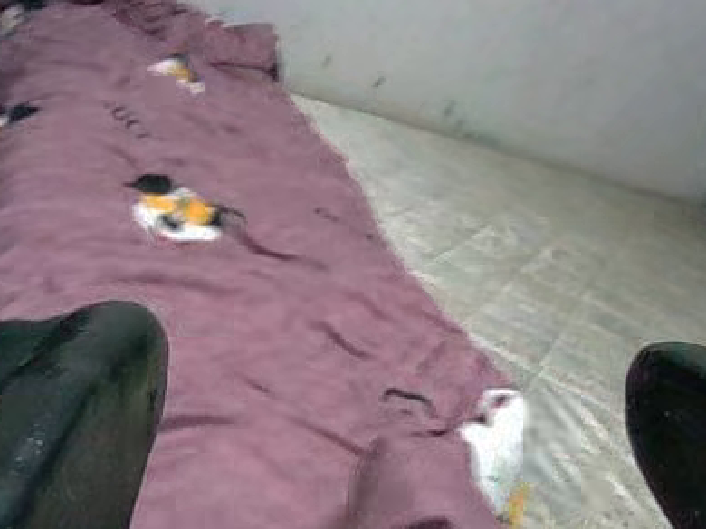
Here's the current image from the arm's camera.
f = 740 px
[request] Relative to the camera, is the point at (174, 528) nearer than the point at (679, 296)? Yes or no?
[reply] yes
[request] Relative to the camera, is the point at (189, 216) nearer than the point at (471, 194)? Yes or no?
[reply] yes
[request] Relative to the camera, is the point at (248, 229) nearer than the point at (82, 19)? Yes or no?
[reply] yes
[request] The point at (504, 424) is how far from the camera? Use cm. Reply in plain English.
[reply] I'd say 51.5 cm.
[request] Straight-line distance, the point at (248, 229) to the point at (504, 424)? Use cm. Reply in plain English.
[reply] It comes to 36.7 cm.
